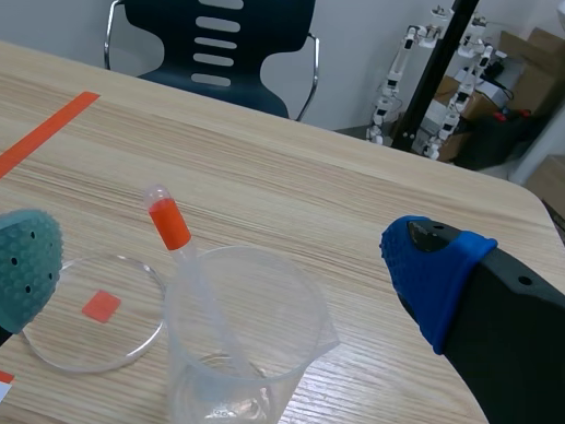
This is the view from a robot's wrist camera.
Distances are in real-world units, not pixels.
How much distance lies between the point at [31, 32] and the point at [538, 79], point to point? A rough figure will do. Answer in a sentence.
Measured point to point, the point at [31, 32] and the point at [538, 79] are 196 cm apart.
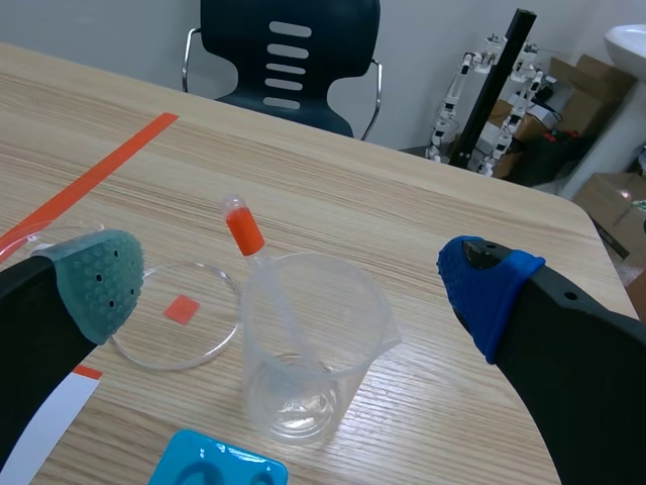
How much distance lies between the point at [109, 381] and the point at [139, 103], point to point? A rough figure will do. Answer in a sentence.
Measured point to point, the point at [109, 381] and the point at [139, 103] are 37 cm apart.
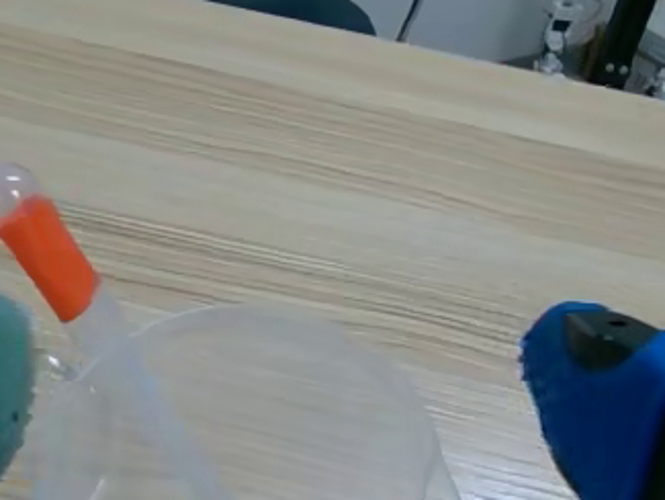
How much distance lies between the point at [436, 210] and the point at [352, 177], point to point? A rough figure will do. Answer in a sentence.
Measured point to point, the point at [436, 210] and the point at [352, 177] are 4 cm apart.
